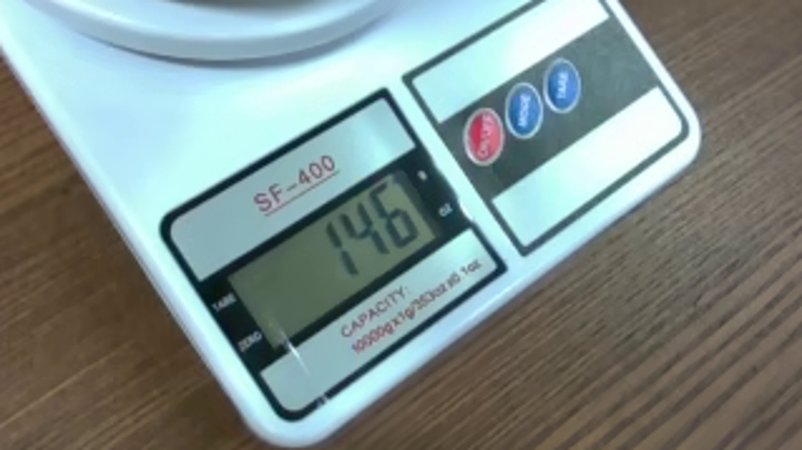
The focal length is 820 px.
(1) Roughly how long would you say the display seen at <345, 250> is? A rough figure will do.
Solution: 0.05 meters.
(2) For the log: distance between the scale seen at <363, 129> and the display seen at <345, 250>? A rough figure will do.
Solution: 0.03 meters.
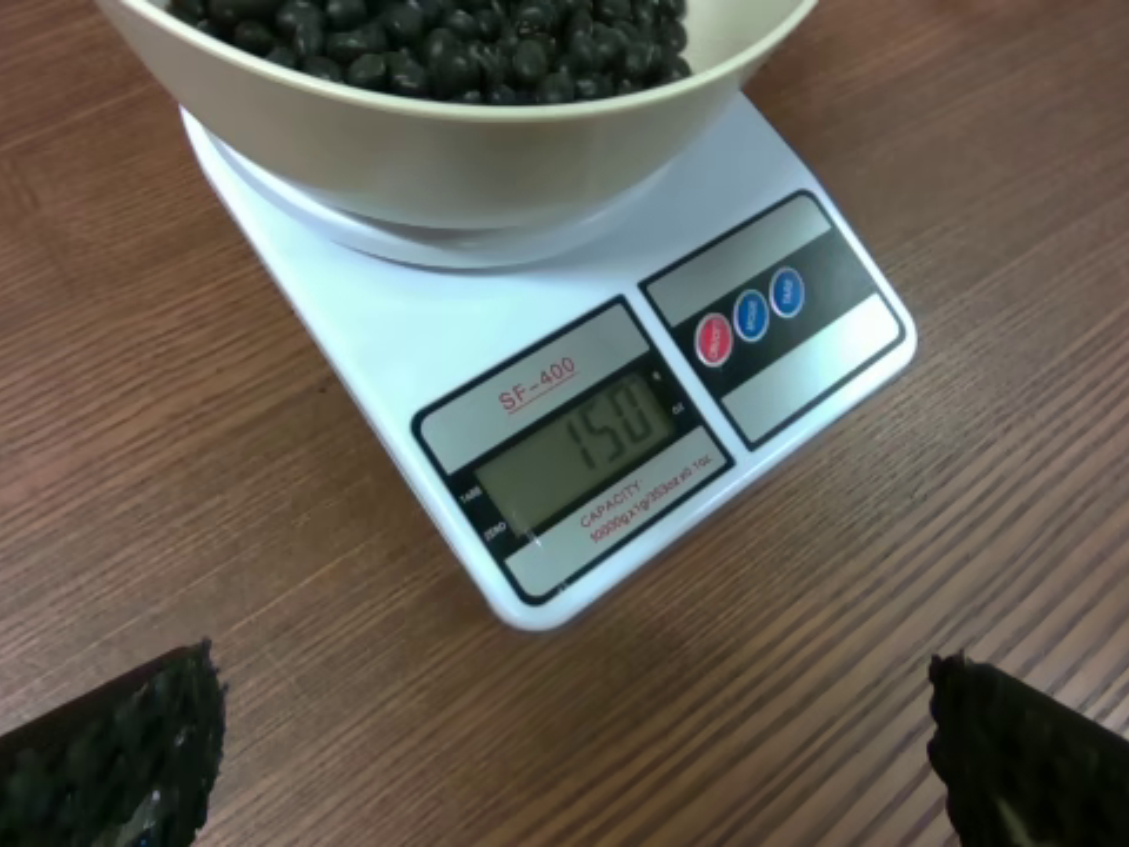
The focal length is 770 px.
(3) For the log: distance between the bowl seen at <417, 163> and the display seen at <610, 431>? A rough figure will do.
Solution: 0.09 meters.
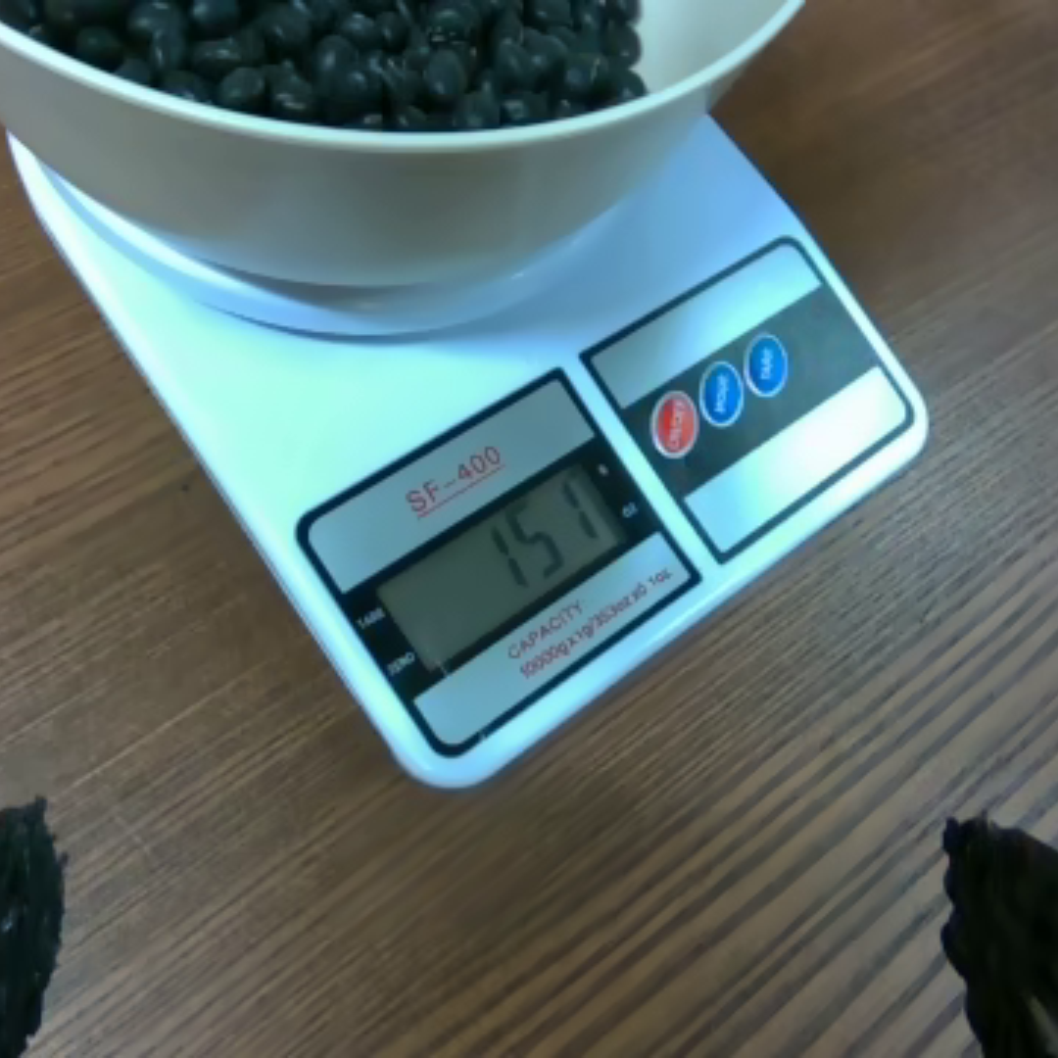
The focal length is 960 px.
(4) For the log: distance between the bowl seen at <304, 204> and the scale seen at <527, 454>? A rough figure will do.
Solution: 0.08 meters.
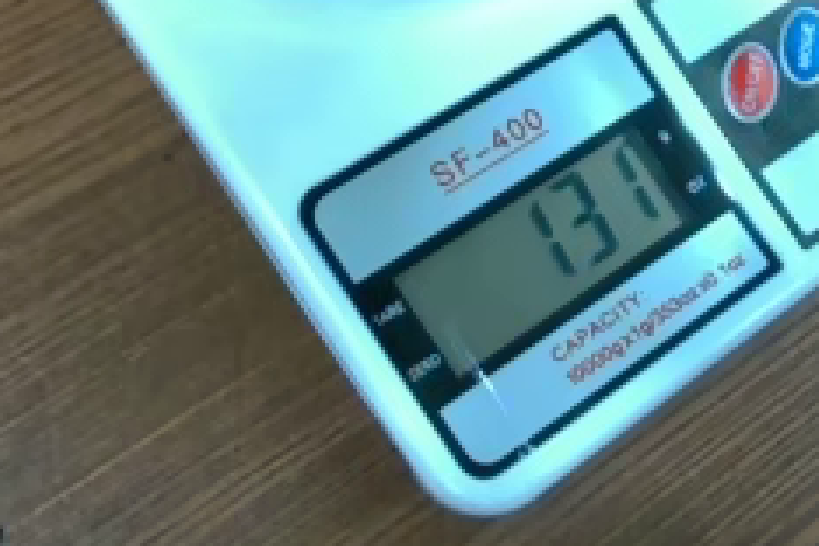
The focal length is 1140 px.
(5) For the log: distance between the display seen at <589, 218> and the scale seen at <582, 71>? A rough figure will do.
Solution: 0.03 meters.
